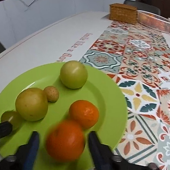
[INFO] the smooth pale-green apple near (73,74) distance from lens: 207 mm
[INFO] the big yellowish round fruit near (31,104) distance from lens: 152 mm
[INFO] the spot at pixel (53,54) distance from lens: 346 mm
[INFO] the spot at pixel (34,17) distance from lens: 1062 mm
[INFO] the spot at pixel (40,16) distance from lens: 1127 mm
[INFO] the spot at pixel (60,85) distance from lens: 237 mm
